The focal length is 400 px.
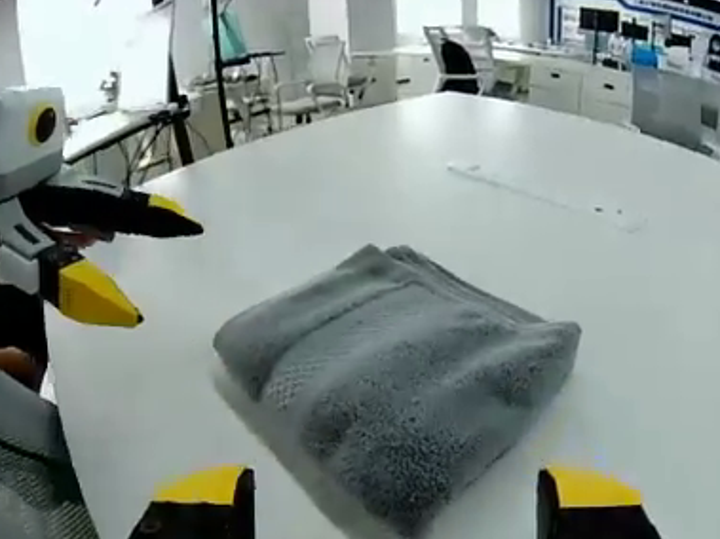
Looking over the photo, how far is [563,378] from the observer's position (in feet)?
0.741

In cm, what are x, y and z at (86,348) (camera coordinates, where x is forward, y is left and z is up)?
(31.8, 26.7, -7.0)

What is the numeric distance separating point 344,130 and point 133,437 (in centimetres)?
74.9

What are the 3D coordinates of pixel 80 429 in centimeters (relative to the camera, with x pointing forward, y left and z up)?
(23.8, 22.0, -11.9)

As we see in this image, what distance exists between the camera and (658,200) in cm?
47.3

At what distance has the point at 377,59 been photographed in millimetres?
3938

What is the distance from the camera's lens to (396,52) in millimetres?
3864

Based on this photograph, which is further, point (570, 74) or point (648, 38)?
point (648, 38)

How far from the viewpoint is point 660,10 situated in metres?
3.886

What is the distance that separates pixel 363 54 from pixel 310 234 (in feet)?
13.719

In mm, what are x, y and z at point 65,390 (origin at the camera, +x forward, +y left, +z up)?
(272, 263, -100)

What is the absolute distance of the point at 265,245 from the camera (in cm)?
43.8

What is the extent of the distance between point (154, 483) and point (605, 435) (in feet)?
0.942

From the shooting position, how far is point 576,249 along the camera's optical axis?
378 millimetres

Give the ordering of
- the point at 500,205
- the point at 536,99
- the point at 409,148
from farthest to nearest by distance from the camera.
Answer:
the point at 536,99
the point at 409,148
the point at 500,205

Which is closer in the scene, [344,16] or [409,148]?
[409,148]

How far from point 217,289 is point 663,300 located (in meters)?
0.429

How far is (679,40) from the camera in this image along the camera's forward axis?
12.517ft

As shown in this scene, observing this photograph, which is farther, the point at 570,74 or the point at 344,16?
the point at 344,16

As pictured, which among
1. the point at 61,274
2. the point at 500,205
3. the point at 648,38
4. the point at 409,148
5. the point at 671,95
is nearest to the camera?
the point at 61,274

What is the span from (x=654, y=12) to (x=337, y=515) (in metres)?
7.221

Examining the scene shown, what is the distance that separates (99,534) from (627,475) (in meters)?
0.326

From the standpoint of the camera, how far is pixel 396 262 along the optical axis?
1.088ft
